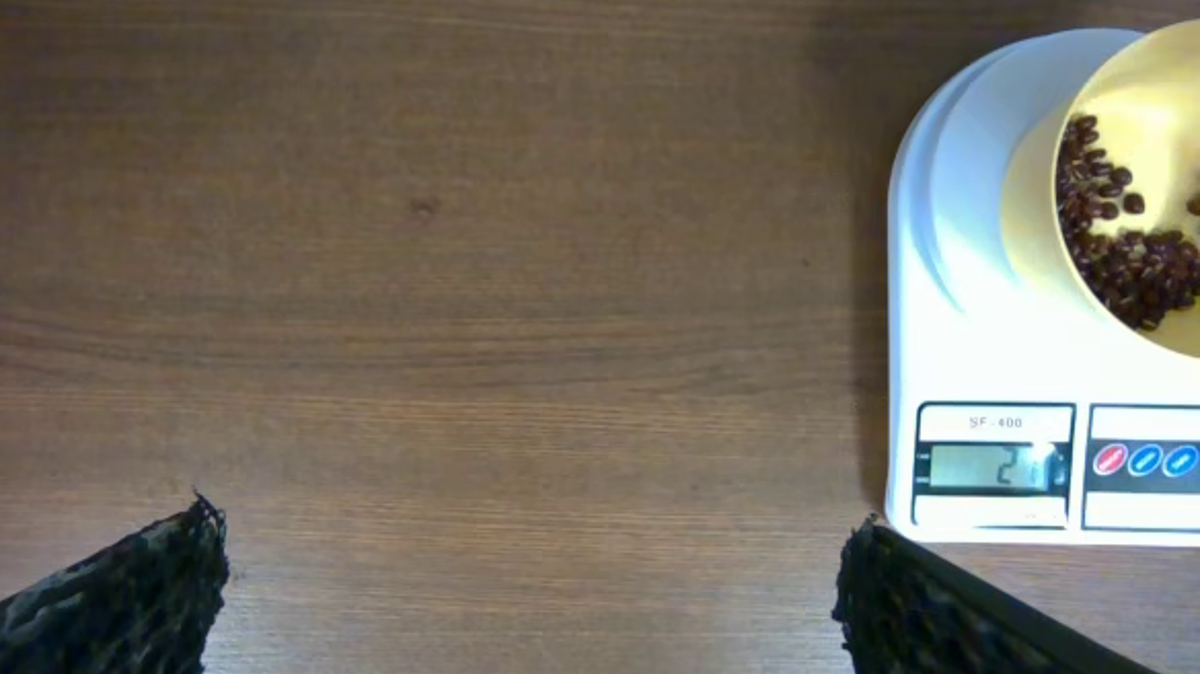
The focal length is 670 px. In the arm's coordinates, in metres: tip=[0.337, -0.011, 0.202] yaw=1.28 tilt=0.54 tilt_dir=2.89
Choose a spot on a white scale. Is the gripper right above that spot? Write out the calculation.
White scale: at (1042, 409)
Spot straight below the gripper: (550, 434)
Gap right in the picture ≈ 0.212 m
Gap up in the picture ≈ 0.016 m
Picture right, in the arm's axes = (cos(yaw), sin(yaw)) = (cos(1.28), sin(1.28)) = (0.287, 0.958)
Picture up, in the arm's axes = (-sin(yaw), cos(yaw)) = (-0.958, 0.287)
Move = gap right × picture right + gap up × picture up = 0.212 × (0.287, 0.958) + 0.016 × (-0.958, 0.287) = (0.046, 0.208) m
Goal = tip + move = (0.337, -0.011) + (0.046, 0.208) = (0.383, 0.197) m
Distance to move = √(0.046² + 0.208²) = 0.213 m
Lined up (within 0.02 m)? 0.213 ≥ 0.02, so no
